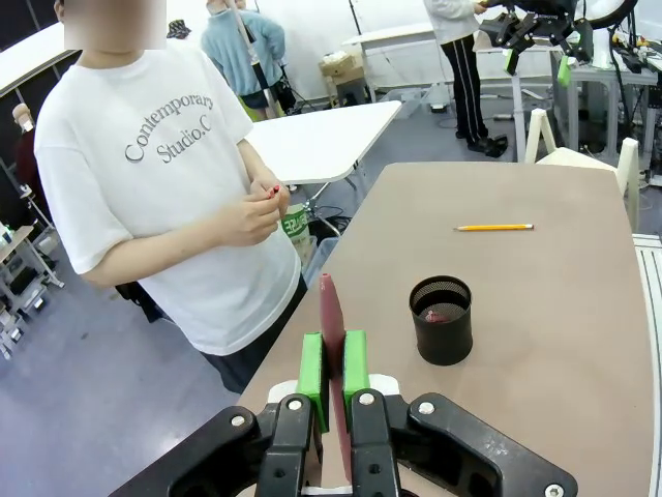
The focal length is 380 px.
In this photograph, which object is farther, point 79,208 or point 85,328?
point 85,328

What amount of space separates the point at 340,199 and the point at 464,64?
52.11 inches

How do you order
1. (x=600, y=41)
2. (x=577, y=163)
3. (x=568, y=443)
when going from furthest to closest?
(x=600, y=41), (x=577, y=163), (x=568, y=443)

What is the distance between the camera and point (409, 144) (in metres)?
3.073

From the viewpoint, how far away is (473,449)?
0.268 feet

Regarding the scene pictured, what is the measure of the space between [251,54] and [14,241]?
3.344 m

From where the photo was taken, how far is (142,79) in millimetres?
492

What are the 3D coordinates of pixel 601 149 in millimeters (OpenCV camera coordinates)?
(1681, -684, 1861)

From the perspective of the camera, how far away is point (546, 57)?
310.1cm

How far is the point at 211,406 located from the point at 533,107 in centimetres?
351.1

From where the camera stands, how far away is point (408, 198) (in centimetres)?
84.5

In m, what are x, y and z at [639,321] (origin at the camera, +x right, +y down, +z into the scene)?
(0.469, 0.096, 0.432)

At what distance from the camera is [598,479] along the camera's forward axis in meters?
0.307

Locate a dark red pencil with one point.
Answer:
(331, 310)

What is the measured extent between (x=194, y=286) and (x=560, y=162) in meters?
1.229

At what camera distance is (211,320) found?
70.1cm

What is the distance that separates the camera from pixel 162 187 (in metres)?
0.537

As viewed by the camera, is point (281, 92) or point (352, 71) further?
point (352, 71)
